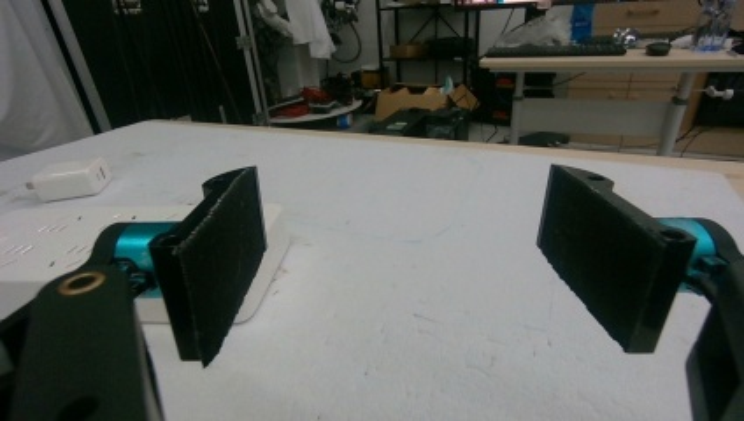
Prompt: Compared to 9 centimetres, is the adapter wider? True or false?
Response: False

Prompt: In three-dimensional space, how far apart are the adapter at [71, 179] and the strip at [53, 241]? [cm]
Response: 16.0 centimetres

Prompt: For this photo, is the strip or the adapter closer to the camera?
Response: The strip

